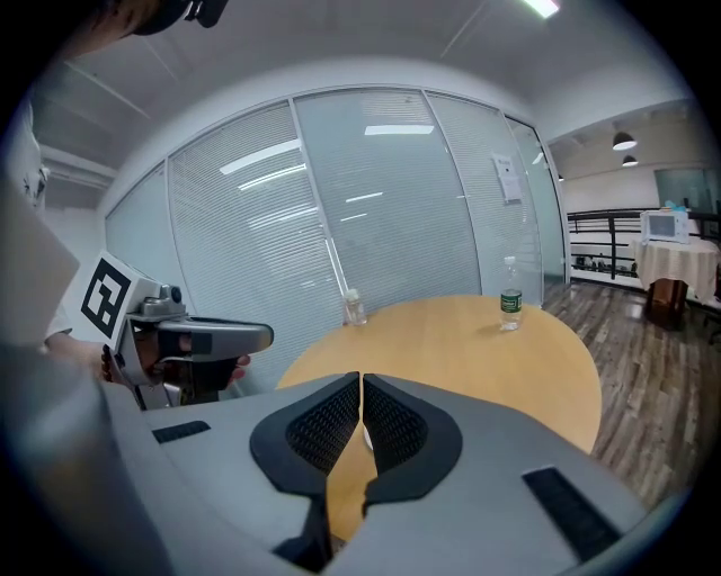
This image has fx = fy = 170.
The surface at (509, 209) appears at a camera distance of 120.5 cm.
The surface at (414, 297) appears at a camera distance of 114.5 cm.
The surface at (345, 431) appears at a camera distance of 8.3 cm.
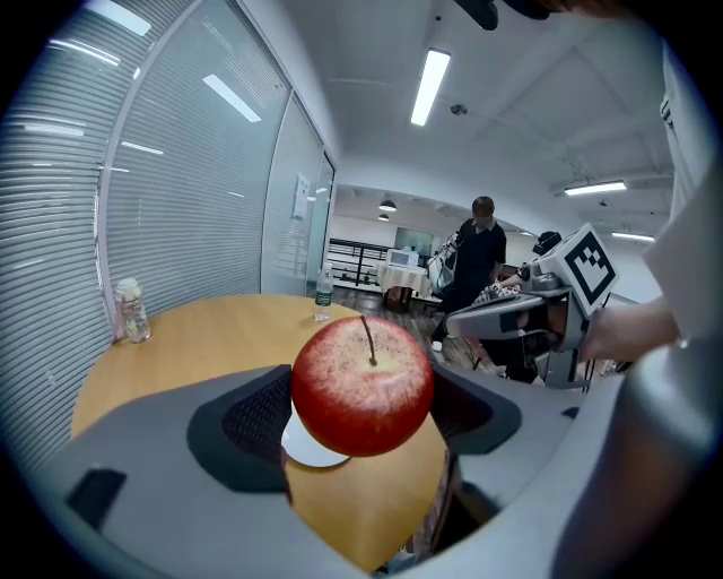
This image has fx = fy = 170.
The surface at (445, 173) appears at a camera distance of 285.4 cm.
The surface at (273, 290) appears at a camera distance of 158.3 cm.
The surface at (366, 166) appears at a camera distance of 294.6 cm.
